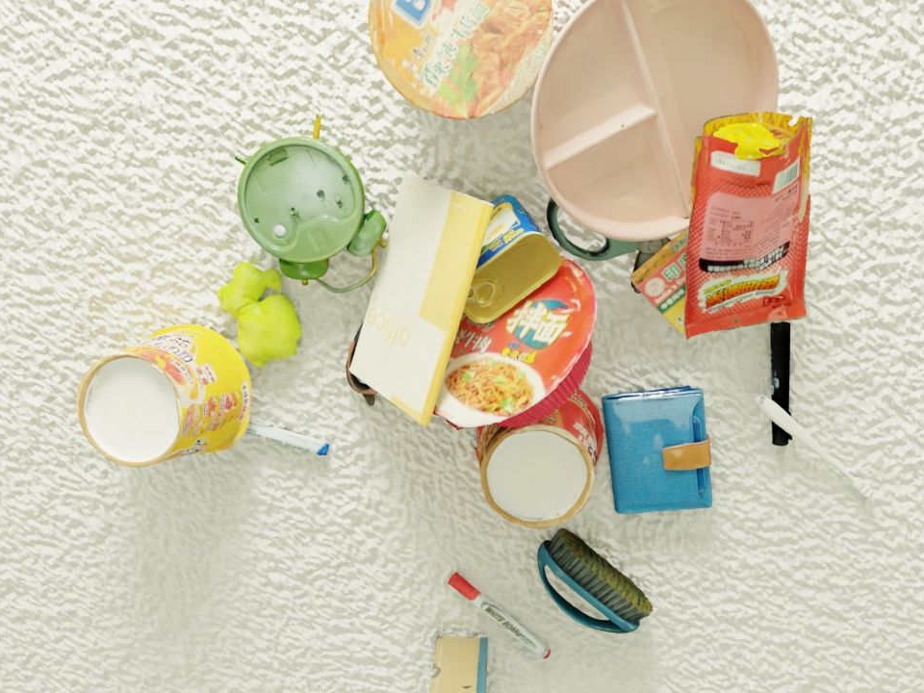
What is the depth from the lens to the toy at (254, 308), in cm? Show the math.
Edges: (241, 263), (282, 359)
True size across the view: about 10.5 cm
Size in pixels = sqrt((282 - 241)^2 + (359 - 263)^2) = 104 px
Focal length: about 880 px
Distance = focal length * true size / size in pixels = 880 * 10.5 / 104 = 88.8 cm
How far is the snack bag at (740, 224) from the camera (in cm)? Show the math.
Edges: (753, 113), (744, 326)
True size across the view: about 19.1 cm
Size in pixels = sqrt((753 - 744)^2 + (326 - 113)^2) = 213 px
Distance = focal length * true size / size in pixels = 880 * 19.1 / 213 = 78.9 cm
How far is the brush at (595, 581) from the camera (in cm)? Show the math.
Edges: (539, 546), (636, 628)
True size across the view: about 13.8 cm
Size in pixels = sqrt((636 - 539)^2 + (628 - 546)^2) = 127 px
Distance = focal length * true size / size in pixels = 880 * 13.8 / 127 = 95.6 cm
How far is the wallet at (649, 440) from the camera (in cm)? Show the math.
Edges: (649, 390), (663, 511)
True size across the view: about 12.6 cm
Size in pixels = sqrt((663 - 649)^2 + (511 - 390)^2) = 122 px
Distance = focal length * true size / size in pixels = 880 * 12.6 / 122 = 90.9 cm
